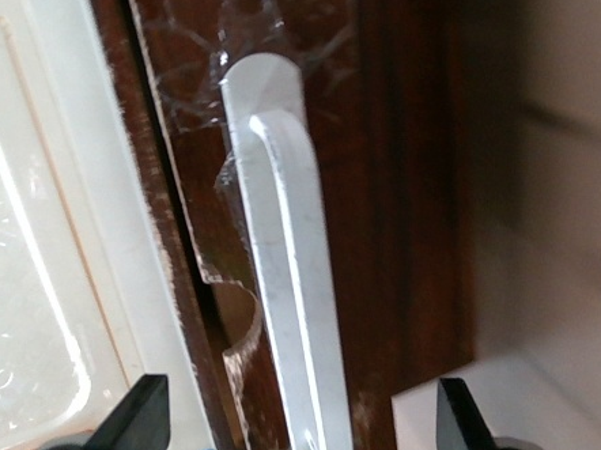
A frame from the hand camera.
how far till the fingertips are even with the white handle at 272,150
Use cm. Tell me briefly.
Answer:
Roughly 3.5 cm.
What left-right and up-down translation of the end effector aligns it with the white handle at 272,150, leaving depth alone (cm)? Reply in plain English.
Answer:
1.0 cm to the left and 6.4 cm up in the tool frame.
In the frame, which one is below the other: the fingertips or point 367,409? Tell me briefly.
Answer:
In the frame, point 367,409 is below the fingertips.
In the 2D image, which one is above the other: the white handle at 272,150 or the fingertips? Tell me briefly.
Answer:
In the 2D image, the white handle at 272,150 is above the fingertips.
